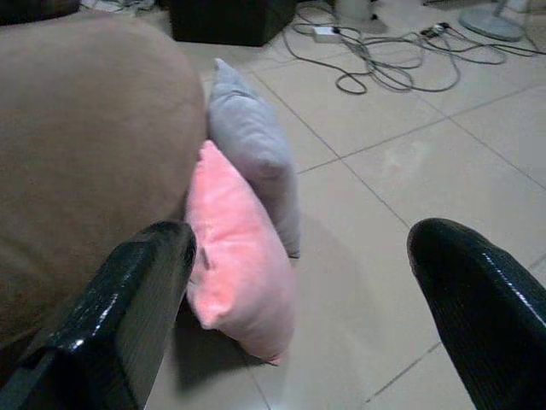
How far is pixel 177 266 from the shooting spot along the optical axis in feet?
0.300

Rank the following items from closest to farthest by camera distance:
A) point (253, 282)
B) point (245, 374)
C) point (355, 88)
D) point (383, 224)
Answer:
point (253, 282) → point (245, 374) → point (383, 224) → point (355, 88)

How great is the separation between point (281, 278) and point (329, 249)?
0.344m

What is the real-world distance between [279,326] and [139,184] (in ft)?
1.038

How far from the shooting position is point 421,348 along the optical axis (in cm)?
73.1

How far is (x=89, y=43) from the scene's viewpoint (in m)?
0.590

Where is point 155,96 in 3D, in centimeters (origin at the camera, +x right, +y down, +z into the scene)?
(-18.5, -16.7, 53.4)

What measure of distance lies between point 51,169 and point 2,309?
0.522 feet

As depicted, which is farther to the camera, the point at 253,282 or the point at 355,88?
the point at 355,88

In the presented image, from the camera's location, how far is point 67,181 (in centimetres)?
40.2

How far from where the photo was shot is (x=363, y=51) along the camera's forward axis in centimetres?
154.1

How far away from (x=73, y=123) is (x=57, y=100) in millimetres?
56

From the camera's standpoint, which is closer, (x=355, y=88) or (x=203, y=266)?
(x=203, y=266)

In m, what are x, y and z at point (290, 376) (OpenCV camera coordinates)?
(0.028, 0.328, 0.666)

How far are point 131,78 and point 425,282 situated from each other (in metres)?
0.566

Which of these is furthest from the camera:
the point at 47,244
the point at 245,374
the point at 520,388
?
the point at 245,374

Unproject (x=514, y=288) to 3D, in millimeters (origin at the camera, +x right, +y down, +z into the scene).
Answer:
(45, 16, 65)

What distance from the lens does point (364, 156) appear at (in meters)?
1.099

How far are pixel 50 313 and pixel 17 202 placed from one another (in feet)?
0.416

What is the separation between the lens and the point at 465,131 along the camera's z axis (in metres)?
1.258

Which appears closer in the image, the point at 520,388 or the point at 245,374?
the point at 520,388

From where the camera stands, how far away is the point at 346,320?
751 millimetres

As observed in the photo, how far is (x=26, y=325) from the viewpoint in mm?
346
